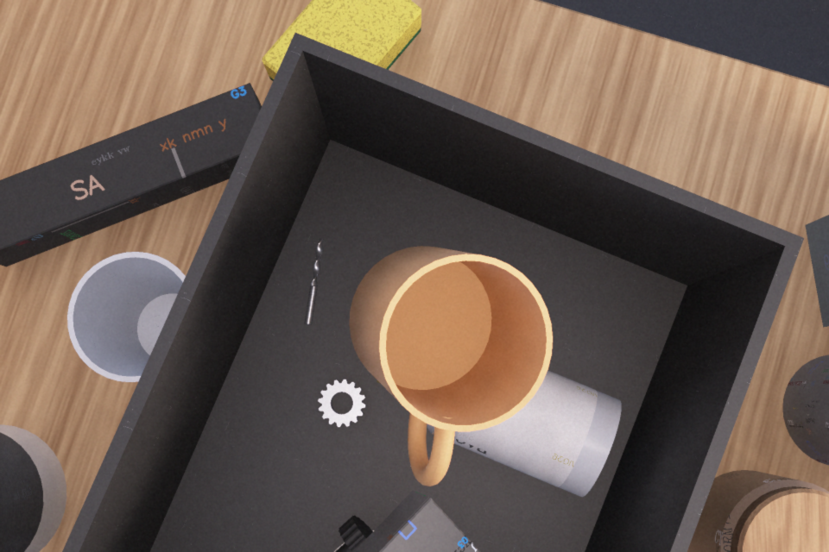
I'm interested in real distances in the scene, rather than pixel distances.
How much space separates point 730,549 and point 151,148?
40.2 cm

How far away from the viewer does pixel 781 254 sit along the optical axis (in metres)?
0.469

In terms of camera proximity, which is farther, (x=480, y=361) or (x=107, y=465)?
(x=480, y=361)

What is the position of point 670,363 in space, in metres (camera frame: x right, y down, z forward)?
(0.152, 0.052, 0.596)

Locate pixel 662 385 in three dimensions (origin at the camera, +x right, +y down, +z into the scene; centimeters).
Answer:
(14.7, 6.5, 59.2)

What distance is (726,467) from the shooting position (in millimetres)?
625

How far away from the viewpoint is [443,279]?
556 mm

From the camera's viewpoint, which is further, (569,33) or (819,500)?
(569,33)

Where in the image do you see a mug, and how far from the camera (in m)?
[450,343], 0.560 m

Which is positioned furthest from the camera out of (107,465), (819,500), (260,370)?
(260,370)

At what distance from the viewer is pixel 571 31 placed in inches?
25.92

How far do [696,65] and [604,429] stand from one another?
0.836 feet

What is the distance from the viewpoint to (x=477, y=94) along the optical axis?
0.653 metres

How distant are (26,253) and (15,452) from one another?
12.8 cm

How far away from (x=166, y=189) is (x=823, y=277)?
0.410 m

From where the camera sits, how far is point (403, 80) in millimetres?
479

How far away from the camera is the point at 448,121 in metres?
0.496

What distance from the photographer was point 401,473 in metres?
0.621
